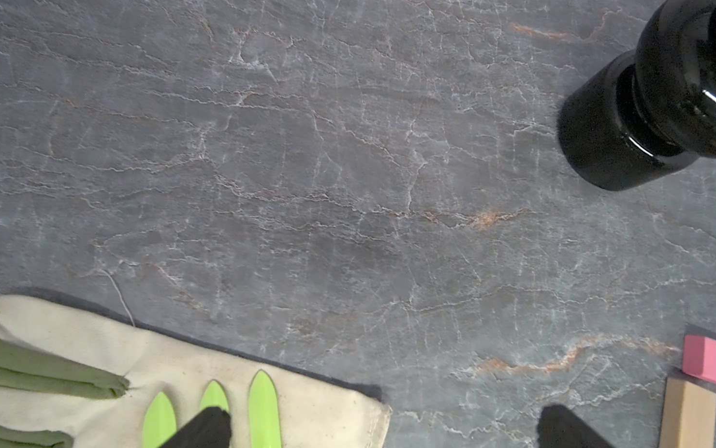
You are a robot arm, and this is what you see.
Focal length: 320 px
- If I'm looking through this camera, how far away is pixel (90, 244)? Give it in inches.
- Approximately 8 inches.
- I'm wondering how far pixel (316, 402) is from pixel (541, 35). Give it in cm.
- They're about 33 centimeters apart.
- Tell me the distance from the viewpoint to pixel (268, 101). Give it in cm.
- Somewhere near 24 centimeters.
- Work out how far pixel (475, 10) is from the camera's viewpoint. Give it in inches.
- It's roughly 11 inches from the lens.
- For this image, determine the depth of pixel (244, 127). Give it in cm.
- About 24 centimeters.
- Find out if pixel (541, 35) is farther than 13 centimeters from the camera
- Yes.
